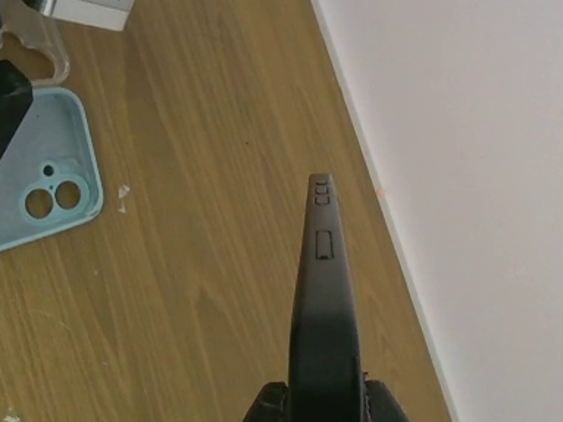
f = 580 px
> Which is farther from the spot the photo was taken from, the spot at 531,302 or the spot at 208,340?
spot at 531,302
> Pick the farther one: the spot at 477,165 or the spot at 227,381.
spot at 477,165
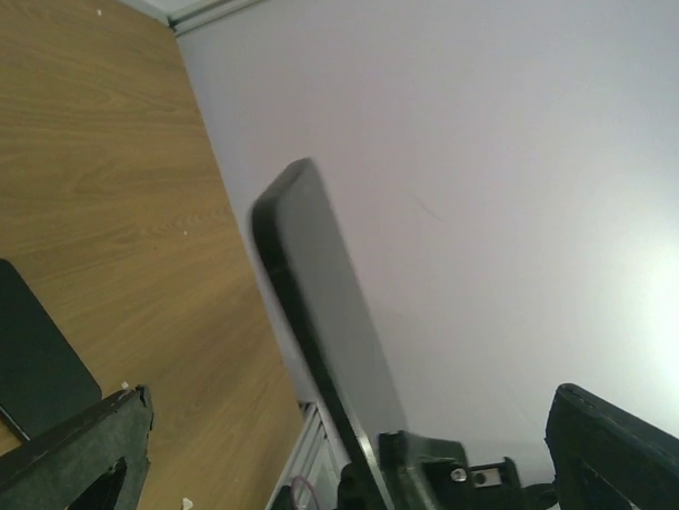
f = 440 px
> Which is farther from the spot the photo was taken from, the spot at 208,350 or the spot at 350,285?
spot at 208,350
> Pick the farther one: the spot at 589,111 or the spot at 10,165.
spot at 589,111
